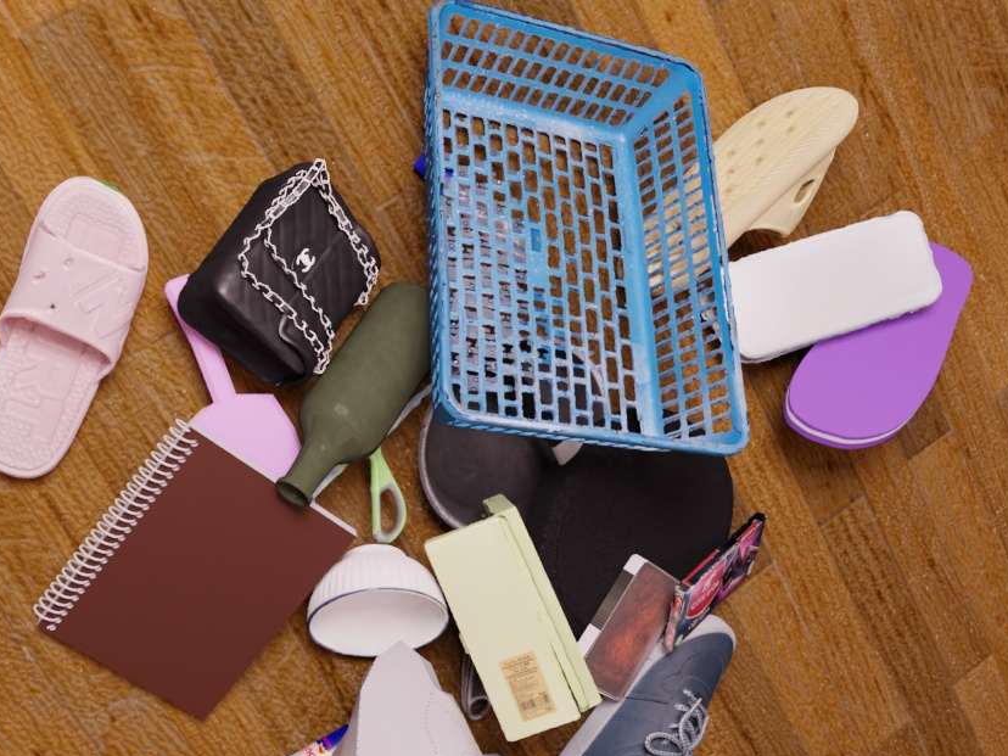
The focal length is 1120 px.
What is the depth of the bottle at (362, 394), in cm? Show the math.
Edge pixels: (428, 296), (286, 501)
Actual size: about 19.9 cm
Size in the image = sqrt((428 - 286)^2 + (501 - 296)^2) = 249 px
Depth = focal length * actual size / size in the image = 1120 * 19.9 / 249 = 89.5 cm
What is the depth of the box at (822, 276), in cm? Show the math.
Edge pixels: (733, 316), (931, 250)
Actual size: about 19.0 cm
Size in the image = sqrt((931 - 733)^2 + (316 - 250)^2) = 209 px
Depth = focal length * actual size / size in the image = 1120 * 19.0 / 209 = 101.8 cm
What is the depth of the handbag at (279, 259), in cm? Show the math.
Edge pixels: (325, 161), (195, 328)
Actual size: about 16.5 cm
Size in the image = sqrt((325 - 195)^2 + (328 - 161)^2) = 212 px
Depth = focal length * actual size / size in the image = 1120 * 16.5 / 212 = 87.2 cm
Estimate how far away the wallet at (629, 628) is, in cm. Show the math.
Edge pixels: (671, 575), (598, 692)
Actual size: about 12.4 cm
Size in the image = sqrt((671 - 598)^2 + (692 - 575)^2) = 138 px
Depth = focal length * actual size / size in the image = 1120 * 12.4 / 138 = 100.6 cm
